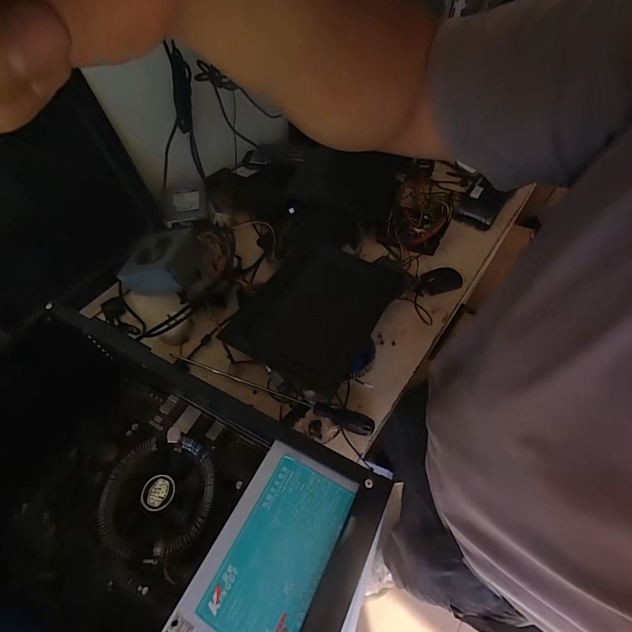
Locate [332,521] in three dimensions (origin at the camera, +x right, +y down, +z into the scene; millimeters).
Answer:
(11, 133, 222)

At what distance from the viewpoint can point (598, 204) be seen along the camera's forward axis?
7.98 inches

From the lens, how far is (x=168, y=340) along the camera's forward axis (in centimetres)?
65.7

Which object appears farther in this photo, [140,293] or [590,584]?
[140,293]

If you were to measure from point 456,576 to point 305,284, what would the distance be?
0.516 m

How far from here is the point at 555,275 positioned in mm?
231

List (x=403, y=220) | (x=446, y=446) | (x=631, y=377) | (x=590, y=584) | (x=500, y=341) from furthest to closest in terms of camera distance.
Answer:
(x=403, y=220) > (x=446, y=446) > (x=500, y=341) > (x=590, y=584) > (x=631, y=377)

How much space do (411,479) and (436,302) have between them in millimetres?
355

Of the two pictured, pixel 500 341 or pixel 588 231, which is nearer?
pixel 588 231

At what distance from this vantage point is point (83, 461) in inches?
14.26

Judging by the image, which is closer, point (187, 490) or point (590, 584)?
point (590, 584)

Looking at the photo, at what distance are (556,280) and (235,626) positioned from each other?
0.288 meters

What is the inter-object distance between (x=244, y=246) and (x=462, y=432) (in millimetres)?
605

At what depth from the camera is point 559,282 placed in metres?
0.227

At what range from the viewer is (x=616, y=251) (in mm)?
191

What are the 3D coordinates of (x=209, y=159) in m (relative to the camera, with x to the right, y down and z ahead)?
(-0.273, -0.399, 0.877)

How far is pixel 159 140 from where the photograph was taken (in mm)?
639

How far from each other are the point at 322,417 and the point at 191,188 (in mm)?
601

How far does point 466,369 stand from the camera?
0.378 meters

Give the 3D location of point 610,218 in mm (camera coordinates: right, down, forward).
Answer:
(167, -55, 194)

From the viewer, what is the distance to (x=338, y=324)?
0.639 m

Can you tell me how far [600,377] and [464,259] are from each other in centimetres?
62.3

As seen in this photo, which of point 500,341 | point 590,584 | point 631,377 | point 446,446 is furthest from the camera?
point 446,446
